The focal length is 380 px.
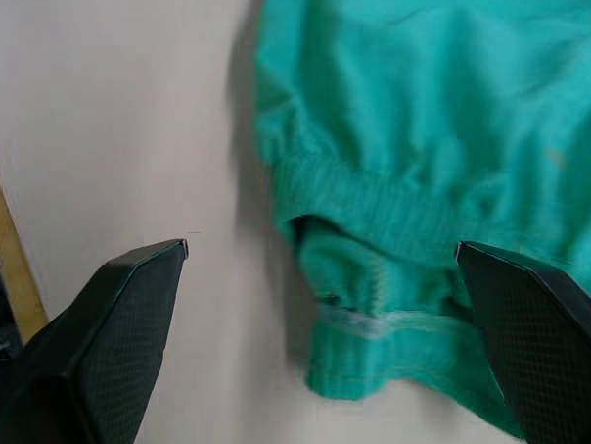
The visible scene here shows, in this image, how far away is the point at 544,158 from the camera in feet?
0.426

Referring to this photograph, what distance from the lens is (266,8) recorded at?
156mm

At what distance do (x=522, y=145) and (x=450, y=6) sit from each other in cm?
6.3

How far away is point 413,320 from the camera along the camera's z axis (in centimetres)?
13.0

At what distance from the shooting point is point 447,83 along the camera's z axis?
5.47 inches

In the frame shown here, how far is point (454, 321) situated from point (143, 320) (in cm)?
10.2

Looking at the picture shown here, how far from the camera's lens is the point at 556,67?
149mm

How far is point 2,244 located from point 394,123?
13.3cm

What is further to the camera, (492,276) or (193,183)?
(193,183)

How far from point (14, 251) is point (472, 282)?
0.134m

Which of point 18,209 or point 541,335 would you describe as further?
point 18,209

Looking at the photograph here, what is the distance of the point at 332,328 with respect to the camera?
12.8cm

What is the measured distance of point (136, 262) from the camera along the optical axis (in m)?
0.077

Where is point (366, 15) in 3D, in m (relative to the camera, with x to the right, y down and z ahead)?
(0.027, -0.078, 0.142)

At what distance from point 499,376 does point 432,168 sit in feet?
0.235

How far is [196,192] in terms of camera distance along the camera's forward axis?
5.63 inches

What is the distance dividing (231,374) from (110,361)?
0.066m

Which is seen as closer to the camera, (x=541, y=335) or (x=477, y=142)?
(x=541, y=335)

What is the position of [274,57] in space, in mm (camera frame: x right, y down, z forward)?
(-8, -65, 149)

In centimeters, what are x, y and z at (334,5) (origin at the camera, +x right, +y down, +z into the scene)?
(1.5, -8.3, 14.3)

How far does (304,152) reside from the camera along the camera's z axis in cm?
13.3
